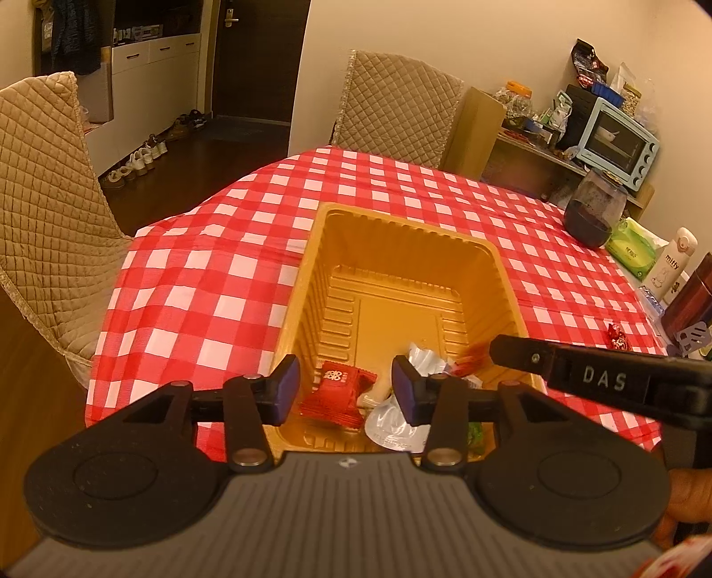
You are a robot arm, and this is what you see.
Which is nearest the camera out of pixel (173, 195) and pixel (452, 188)? pixel (452, 188)
Estimate depth: pixel (359, 370). roughly 27.0 cm
the depth at pixel (446, 187)? roughly 63.1 cm
Find the distance between pixel (170, 376) and the camera. roughly 24.9 cm
How far is pixel (446, 187) away from pixel (240, 358)? roughly 52.8 cm
Distance from pixel (452, 188) to pixel (475, 210)? roughly 9.4 cm
Find the distance between pixel (173, 195) and pixel (170, 376). roughly 185.9 cm
Ranking pixel (240, 358) and pixel (475, 210) by distance from the camera, which comes out farther? pixel (475, 210)
